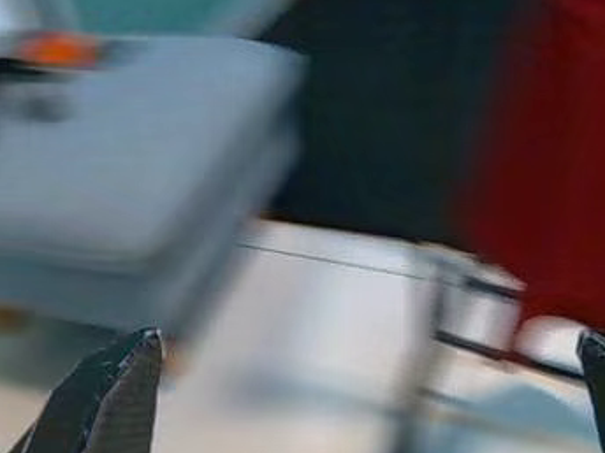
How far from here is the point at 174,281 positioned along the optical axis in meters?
0.942

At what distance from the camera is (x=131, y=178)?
0.910 m

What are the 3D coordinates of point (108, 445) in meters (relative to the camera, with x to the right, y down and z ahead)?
(-0.023, 0.026, 0.083)

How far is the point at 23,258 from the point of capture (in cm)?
91.6

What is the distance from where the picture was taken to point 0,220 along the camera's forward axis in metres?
0.892

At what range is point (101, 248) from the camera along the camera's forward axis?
2.817 ft

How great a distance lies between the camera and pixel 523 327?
0.589 m

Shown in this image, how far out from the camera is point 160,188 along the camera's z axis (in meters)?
0.898

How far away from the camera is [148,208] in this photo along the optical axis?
87.5 centimetres

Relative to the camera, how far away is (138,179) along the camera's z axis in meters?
0.906
